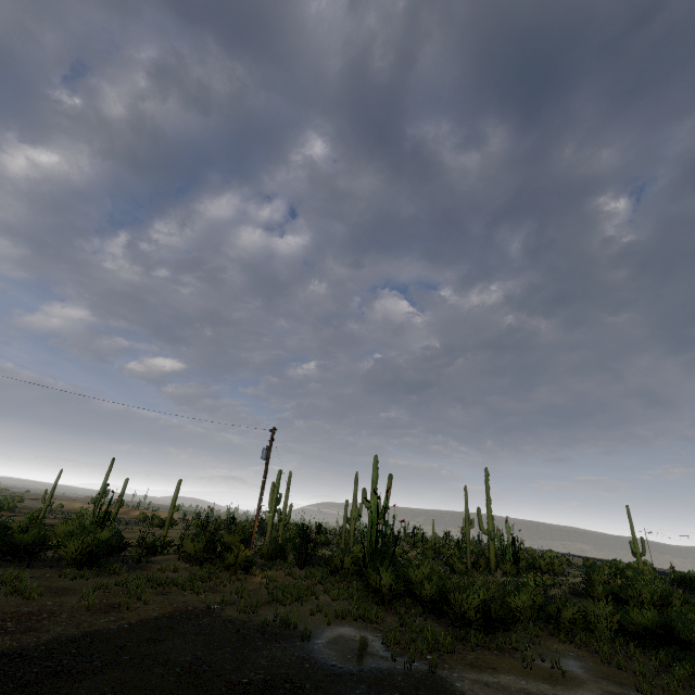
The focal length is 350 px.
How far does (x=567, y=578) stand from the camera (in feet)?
126

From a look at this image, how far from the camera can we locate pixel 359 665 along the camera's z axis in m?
8.91

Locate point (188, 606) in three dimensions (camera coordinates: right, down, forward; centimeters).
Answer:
(-560, 912, 1223)

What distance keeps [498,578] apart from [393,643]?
2708 cm

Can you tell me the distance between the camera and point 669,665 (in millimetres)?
11656

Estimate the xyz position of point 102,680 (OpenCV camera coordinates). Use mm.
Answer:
(-4567, 6207, 6480)

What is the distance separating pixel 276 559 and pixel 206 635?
1466 cm

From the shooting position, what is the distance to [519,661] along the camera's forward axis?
10.7m

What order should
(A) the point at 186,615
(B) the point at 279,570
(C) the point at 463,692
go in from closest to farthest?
(C) the point at 463,692
(A) the point at 186,615
(B) the point at 279,570

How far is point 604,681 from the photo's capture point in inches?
388

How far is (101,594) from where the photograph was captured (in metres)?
12.3

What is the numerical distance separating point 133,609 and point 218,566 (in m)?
8.40

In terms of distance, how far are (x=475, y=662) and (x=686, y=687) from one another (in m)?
6.06

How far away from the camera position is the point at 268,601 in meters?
14.0

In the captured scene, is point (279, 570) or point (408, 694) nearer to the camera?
point (408, 694)

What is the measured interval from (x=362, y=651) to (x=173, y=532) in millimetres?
52151

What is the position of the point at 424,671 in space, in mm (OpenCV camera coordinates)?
(1979, 8381, 8984)

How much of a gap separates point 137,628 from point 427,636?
8.72 metres

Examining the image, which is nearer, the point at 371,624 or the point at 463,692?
the point at 463,692

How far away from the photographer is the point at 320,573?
20.0 metres

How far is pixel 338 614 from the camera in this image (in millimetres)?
13078

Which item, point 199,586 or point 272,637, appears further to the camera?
point 199,586

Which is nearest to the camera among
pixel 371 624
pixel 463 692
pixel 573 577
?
pixel 463 692
